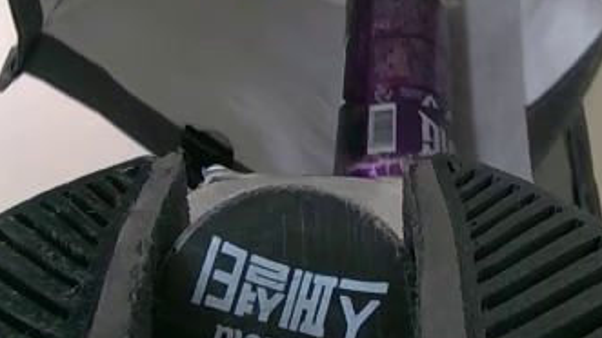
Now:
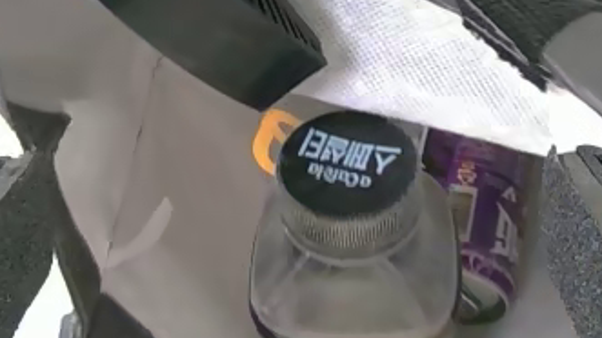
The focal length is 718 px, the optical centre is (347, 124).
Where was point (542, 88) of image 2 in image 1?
out of view
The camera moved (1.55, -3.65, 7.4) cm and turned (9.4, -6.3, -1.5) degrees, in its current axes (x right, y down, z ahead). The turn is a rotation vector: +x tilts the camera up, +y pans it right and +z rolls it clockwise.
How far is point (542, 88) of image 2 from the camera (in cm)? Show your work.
Match in image 1: out of view, so can't triangulate
Depth: about 17.5 cm
